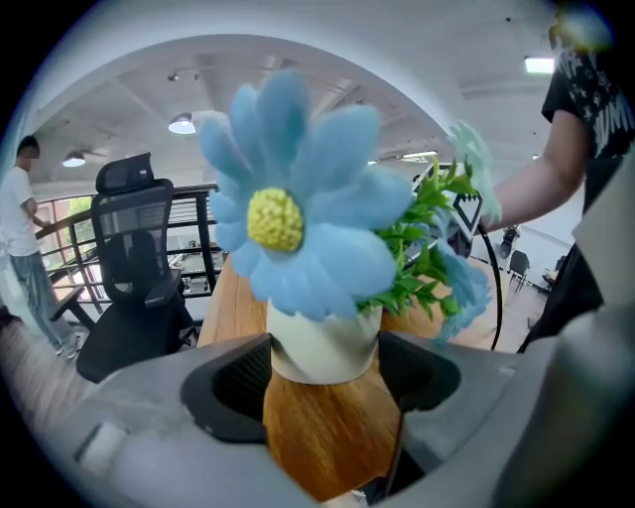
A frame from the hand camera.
1. Work out how far the white pot @ (323, 348) is from the camera's viewpoint. A rough figure will do.
Around 11 cm
2. which of point (354, 378) and point (241, 278) does the camera see from farther away
Point (241, 278)
3. What distance separates point (292, 380) from the camera? A rough figure will do.
Around 10 cm
4. I'd like the distance from the camera to point (286, 376). A rough figure will do.
Around 11 cm
5. Estimate depth: point (340, 341). A rough figure will do.
Around 11 cm
6. the depth at point (266, 365)? A rough figure will do.
Around 9 cm
7. 25 cm — is point (328, 383) closer than that to the camera? Return a boolean.
True
